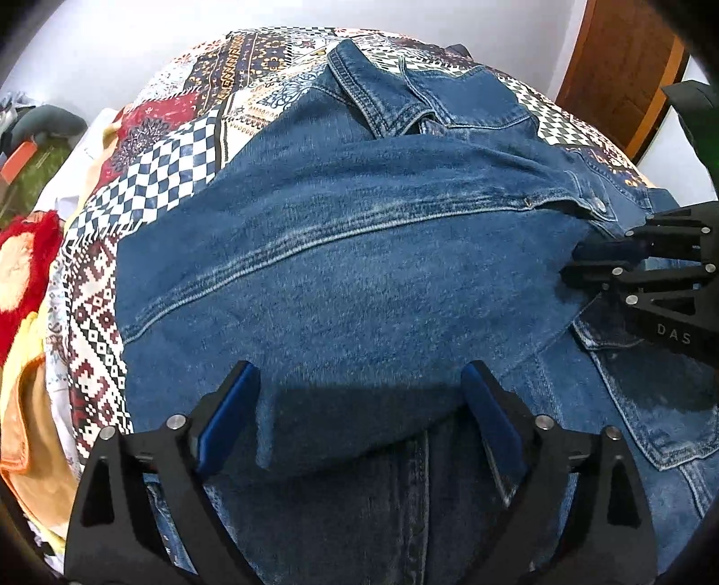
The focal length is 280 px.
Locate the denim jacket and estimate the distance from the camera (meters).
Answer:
[336, 269], 0.131 meters

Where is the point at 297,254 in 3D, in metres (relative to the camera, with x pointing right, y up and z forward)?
(-0.031, 0.019, 0.135)

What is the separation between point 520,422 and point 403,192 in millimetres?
128

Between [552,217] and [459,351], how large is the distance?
0.418 ft

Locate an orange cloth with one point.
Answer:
[30, 446]

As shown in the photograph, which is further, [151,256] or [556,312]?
[151,256]

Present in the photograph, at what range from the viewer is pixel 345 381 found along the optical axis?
0.110 meters

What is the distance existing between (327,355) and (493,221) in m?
0.119

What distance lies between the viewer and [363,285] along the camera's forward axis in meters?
0.126

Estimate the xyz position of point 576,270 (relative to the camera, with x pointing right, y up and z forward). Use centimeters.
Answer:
(13.0, 1.3, 12.8)

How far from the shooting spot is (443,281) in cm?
12.7

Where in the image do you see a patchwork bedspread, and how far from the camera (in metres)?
(147, 171), 0.205 metres

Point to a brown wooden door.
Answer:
(620, 75)

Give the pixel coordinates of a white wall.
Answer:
(112, 54)

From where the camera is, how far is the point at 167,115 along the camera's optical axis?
28.9cm

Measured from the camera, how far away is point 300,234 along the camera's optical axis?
0.140 metres

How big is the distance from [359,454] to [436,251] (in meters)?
0.101

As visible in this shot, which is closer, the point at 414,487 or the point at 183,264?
the point at 414,487

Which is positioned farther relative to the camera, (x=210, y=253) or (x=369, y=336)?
(x=210, y=253)

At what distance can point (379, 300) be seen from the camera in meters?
0.123

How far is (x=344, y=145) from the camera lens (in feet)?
0.526

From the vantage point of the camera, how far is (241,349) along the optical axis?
0.120m
